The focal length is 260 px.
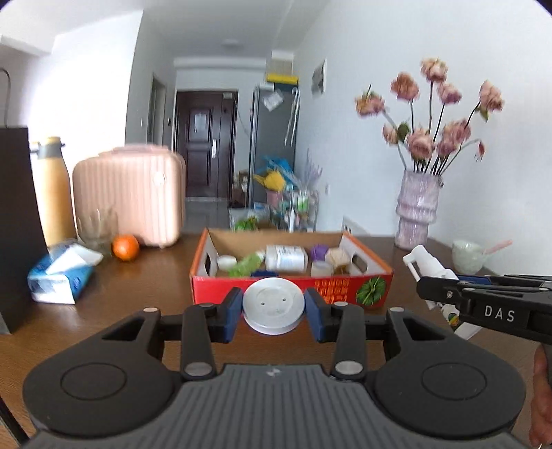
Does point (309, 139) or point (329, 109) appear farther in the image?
point (309, 139)

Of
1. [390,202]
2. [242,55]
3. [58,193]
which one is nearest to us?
[58,193]

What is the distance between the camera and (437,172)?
648mm

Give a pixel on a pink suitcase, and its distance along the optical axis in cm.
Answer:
(129,197), 54.9 cm

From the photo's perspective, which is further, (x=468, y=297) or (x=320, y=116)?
(x=320, y=116)

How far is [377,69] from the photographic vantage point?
1.206 metres

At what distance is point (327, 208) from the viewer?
206.7cm

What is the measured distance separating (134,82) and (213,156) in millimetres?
2422

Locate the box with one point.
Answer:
[241,289]

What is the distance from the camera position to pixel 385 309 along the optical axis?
416 millimetres

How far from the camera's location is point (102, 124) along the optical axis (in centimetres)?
219.1

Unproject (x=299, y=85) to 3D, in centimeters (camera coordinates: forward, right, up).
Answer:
(285.0, 30.4, 180.9)

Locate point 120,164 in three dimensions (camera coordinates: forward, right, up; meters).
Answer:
(0.519, -0.366, 0.157)

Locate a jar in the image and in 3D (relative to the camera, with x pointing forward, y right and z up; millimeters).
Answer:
[273,306], at (137, -1, -41)

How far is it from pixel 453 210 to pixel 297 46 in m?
3.345

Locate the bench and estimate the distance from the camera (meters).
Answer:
[138, 294], 0.408 meters

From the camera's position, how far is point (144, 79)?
8.322ft

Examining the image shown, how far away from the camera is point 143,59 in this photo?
233.6 centimetres

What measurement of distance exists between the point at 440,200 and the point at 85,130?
126.79 inches

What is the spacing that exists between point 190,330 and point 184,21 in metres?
3.650

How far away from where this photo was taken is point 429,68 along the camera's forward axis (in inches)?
18.50

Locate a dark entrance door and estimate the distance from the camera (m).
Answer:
(204, 141), 4.511 m
